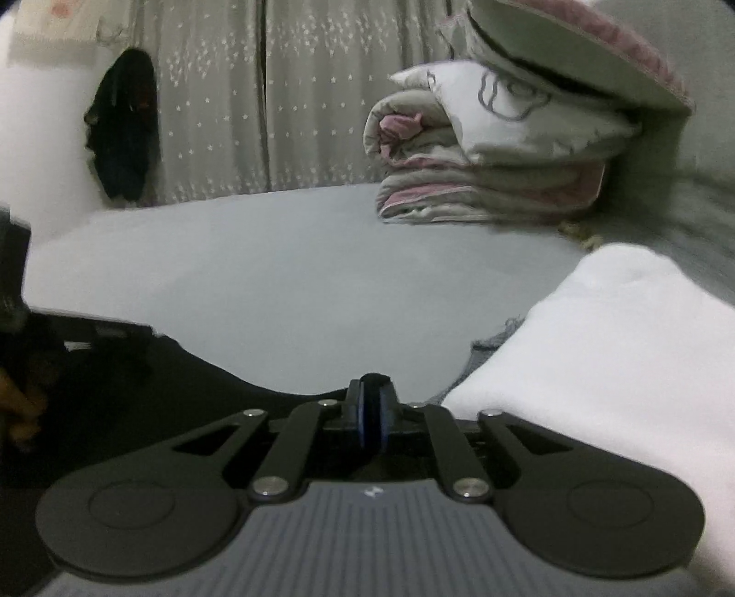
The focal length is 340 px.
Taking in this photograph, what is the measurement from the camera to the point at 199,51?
167.3 centimetres

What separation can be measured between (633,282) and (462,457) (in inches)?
5.33

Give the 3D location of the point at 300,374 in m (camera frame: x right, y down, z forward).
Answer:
(-0.045, 0.050, 0.221)

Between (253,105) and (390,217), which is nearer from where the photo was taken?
(390,217)

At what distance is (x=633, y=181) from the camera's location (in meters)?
0.448

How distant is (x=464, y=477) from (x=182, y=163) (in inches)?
100.29

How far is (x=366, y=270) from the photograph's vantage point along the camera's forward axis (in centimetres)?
39.0

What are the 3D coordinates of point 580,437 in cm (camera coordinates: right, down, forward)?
(5.8, 3.7, 7.4)

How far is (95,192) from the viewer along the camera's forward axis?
5.852ft

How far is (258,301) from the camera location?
330 mm

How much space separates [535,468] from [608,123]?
602 mm

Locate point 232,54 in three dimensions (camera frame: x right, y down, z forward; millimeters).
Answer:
(-901, -1629, 1704)

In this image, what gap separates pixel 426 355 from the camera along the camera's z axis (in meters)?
0.232

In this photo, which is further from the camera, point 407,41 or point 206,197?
point 206,197

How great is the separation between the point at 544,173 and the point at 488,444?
23.11 inches

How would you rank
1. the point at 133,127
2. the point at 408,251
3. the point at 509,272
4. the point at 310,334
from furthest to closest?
the point at 133,127 > the point at 408,251 > the point at 509,272 > the point at 310,334

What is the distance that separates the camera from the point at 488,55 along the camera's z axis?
0.448 meters

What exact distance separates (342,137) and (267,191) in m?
0.602

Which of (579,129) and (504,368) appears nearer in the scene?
(504,368)

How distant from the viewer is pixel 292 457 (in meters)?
0.068

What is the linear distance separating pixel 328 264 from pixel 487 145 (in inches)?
11.56

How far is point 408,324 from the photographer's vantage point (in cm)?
27.1

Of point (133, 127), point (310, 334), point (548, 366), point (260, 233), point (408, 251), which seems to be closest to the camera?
point (548, 366)
